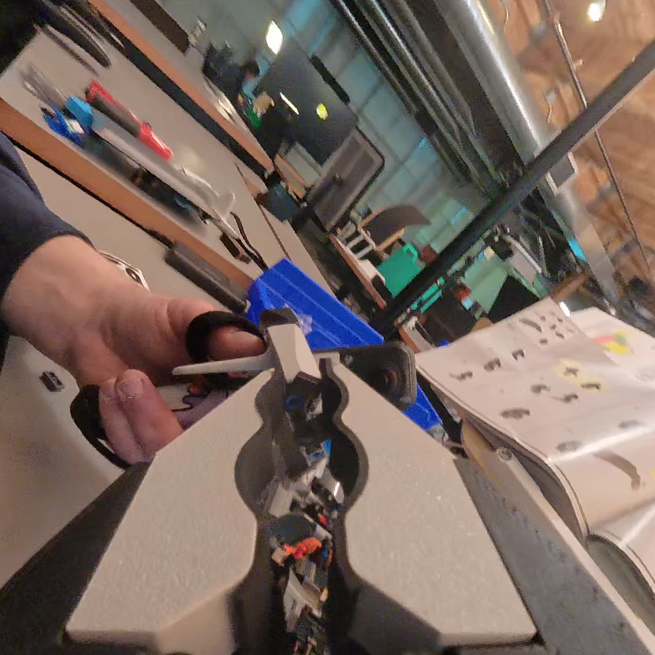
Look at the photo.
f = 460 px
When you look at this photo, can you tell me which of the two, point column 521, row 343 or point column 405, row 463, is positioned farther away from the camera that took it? point column 521, row 343
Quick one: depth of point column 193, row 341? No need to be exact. 9 in
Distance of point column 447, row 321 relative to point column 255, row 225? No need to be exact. 89 in
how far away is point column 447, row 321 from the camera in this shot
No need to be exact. 126 in
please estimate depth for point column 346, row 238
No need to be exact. 163 in
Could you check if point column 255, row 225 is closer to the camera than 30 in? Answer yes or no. no
